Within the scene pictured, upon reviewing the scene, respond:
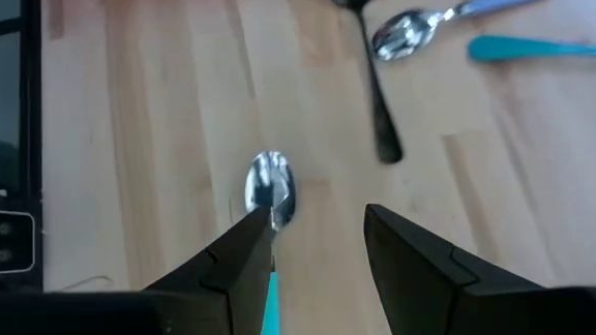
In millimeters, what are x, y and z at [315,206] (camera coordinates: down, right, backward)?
(28, 12, -247)

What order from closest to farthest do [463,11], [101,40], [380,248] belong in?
[380,248], [463,11], [101,40]

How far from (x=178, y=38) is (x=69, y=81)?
0.103m

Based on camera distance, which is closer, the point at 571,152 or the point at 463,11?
the point at 571,152

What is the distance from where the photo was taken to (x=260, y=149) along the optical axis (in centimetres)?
26.1

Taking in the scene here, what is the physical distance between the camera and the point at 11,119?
0.286m

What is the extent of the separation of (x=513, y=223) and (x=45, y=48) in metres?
0.414

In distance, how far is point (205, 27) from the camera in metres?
0.293

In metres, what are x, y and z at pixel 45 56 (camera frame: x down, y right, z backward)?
(-0.101, -0.230, -0.300)

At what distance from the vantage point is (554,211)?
232mm

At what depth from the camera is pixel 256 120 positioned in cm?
26.8

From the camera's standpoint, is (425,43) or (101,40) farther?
(101,40)

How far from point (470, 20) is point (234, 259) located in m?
0.289

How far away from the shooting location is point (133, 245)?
251 mm

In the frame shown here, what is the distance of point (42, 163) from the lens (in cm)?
27.4

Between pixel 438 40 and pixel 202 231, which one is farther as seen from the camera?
pixel 438 40

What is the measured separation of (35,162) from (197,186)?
14.3 cm

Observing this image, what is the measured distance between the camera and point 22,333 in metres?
0.036

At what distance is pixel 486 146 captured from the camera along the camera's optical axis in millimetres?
247

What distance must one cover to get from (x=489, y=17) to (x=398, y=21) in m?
0.075

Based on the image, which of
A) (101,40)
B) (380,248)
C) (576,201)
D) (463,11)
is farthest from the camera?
(101,40)

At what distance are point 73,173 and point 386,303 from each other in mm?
272

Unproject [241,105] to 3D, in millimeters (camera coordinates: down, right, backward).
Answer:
(-50, -46, -272)
